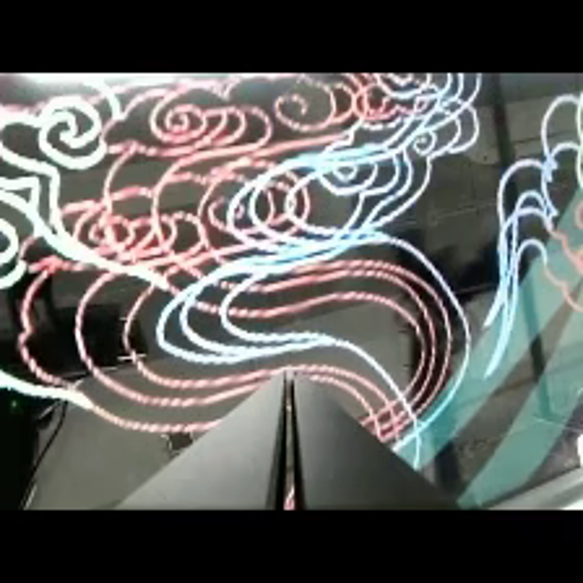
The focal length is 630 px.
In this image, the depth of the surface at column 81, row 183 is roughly 13.0 inches.
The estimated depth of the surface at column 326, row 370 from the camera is 15.1 inches.
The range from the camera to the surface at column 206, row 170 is 14.0 inches.
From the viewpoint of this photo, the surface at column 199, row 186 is 13.9 inches away.
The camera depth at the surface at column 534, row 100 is 17.1 inches.
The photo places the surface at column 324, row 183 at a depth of 15.0 inches.
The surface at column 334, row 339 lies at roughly 15.2 inches from the camera.
